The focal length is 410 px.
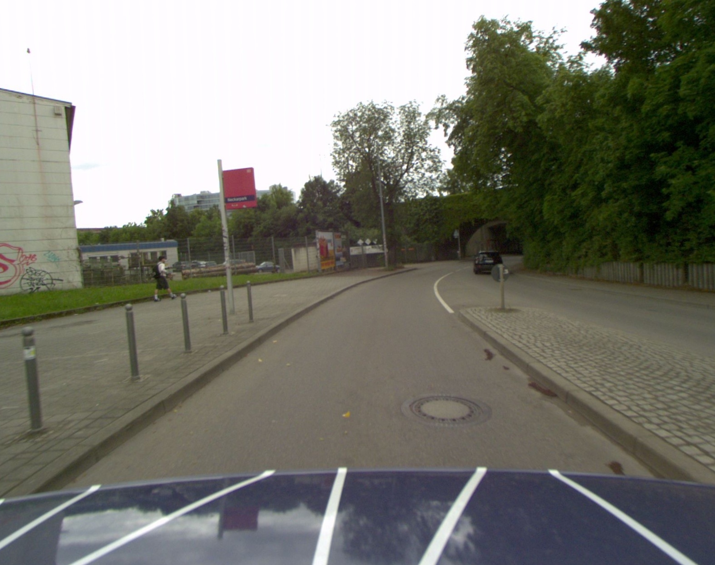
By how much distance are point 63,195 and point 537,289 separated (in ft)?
69.8

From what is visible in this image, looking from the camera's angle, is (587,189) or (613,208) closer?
(613,208)

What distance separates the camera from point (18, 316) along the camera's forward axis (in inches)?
483

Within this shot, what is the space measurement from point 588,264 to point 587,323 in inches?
453

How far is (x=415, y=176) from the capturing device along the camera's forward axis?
33.8 meters

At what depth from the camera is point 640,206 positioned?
44.9 feet

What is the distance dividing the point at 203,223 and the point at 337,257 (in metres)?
45.7

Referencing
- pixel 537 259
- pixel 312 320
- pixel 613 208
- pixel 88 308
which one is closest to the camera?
pixel 312 320

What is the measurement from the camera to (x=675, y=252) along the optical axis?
13.8 m

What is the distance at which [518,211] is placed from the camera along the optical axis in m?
26.2

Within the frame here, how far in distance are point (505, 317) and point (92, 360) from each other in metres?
8.05

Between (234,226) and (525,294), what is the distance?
55387mm

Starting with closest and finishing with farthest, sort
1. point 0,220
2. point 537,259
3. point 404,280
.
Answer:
point 0,220
point 404,280
point 537,259

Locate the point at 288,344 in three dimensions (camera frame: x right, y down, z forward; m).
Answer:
(-1.35, 1.18, 7.91)

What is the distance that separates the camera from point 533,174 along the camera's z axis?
75.3 feet

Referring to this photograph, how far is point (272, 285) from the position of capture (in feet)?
71.3

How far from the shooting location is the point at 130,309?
46.8 ft

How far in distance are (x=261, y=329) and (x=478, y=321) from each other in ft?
15.1

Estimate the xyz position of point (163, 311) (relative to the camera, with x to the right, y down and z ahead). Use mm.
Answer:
(-6478, 937, 13464)

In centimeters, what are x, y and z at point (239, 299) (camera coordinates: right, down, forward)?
(-449, 61, 1545)

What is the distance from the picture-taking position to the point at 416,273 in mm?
29519

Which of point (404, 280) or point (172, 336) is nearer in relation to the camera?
point (172, 336)

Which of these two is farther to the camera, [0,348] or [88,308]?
[88,308]
